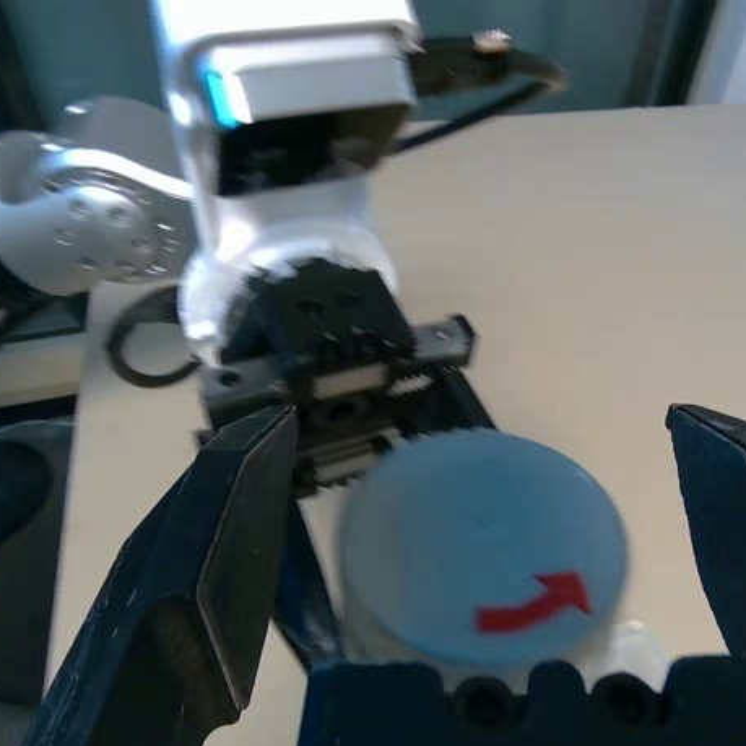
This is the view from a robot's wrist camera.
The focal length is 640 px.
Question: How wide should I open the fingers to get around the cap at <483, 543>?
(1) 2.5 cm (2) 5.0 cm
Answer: 2

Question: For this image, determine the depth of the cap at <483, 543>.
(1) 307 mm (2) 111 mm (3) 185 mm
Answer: 2

